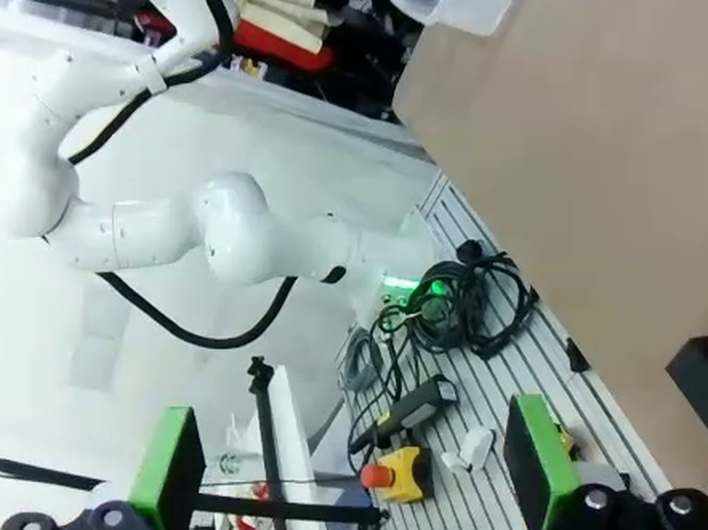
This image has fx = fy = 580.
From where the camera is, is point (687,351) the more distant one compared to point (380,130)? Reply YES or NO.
NO.
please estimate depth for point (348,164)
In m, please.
Approximately 2.06 metres.
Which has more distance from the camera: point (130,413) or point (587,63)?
Point (130,413).
